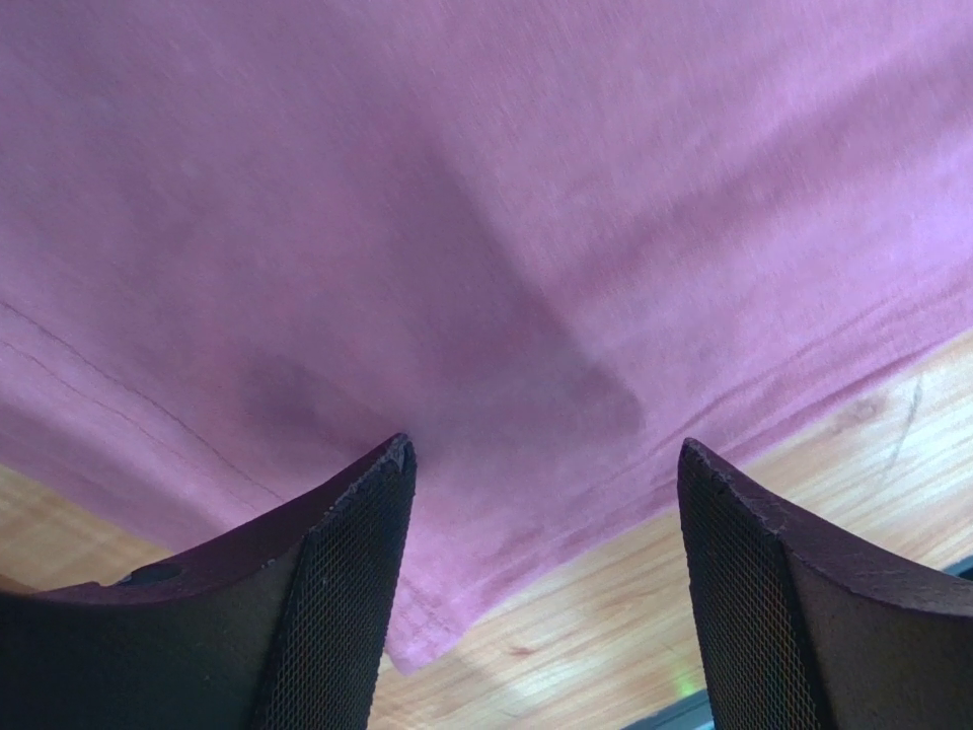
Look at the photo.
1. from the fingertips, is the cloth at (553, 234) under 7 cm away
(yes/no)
yes
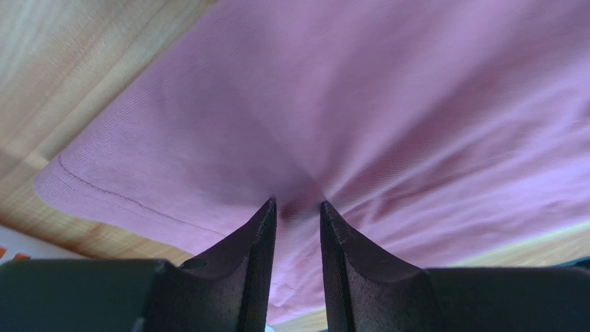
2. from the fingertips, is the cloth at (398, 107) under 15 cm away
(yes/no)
yes
